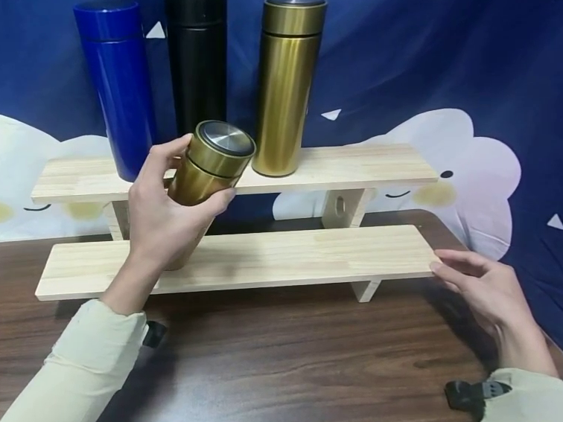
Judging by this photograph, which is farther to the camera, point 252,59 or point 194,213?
point 252,59

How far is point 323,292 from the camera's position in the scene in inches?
22.18

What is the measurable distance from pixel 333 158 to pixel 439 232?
0.29m

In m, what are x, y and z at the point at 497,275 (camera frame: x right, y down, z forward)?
(0.256, 0.087, 0.477)

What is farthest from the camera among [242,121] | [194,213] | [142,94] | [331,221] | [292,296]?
[331,221]

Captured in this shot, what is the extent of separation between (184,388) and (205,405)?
0.112 feet

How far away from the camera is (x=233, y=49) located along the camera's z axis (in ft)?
1.50

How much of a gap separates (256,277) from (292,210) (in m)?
0.24

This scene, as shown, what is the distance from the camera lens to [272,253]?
51.2 cm

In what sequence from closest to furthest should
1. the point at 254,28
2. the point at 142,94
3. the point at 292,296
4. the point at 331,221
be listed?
the point at 142,94 → the point at 254,28 → the point at 292,296 → the point at 331,221

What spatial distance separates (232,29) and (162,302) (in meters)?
0.42

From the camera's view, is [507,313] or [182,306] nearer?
[507,313]

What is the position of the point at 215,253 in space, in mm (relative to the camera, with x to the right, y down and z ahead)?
(-94, 67, 497)

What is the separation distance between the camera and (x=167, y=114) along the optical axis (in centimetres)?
51.7

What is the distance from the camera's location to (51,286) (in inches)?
16.94

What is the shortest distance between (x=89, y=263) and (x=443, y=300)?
1.746 feet

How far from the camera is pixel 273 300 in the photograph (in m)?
0.54

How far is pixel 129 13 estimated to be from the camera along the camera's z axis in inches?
13.52

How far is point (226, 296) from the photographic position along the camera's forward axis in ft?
1.73

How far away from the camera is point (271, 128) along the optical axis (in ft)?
1.51

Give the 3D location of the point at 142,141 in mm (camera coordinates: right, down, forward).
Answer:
(-177, -100, 437)

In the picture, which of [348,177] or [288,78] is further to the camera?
[348,177]

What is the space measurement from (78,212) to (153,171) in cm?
36.0
